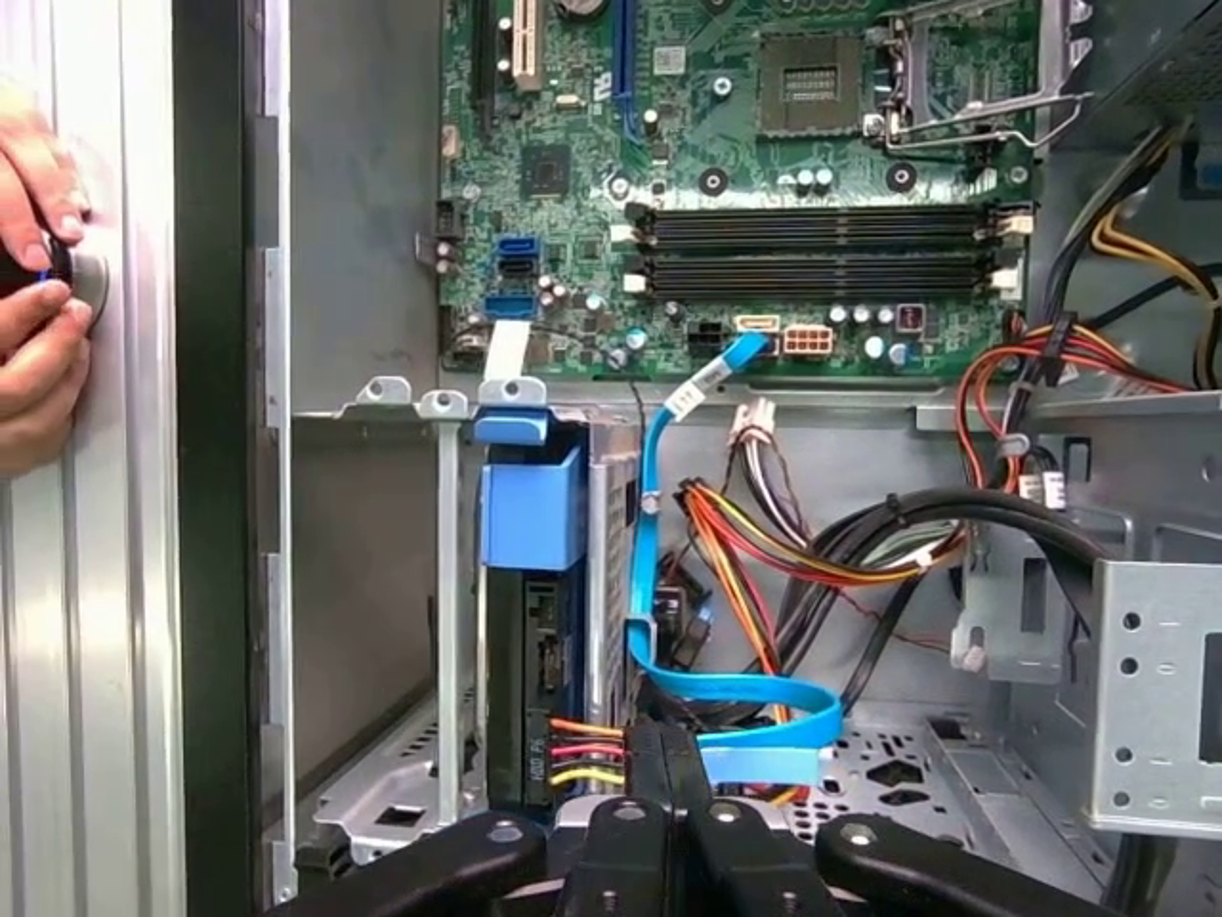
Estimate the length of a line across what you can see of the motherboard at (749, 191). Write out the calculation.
Real size ≈ 24.2 cm
Edge pixels: (442, 191), (1032, 191)
Size in the image = 1032 - 442 = 590 px
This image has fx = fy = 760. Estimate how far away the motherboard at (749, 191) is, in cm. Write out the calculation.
Depth = focal length * real size / size in the image = 760 * 24.2 / 590 = 31.2 cm
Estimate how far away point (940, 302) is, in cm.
30.1
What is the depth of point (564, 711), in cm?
19.6
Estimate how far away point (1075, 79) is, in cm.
26.5
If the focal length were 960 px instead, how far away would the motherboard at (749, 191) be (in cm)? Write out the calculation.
Depth = focal length * real size / size in the image = 960 * 24.2 / 590 = 39.4 cm
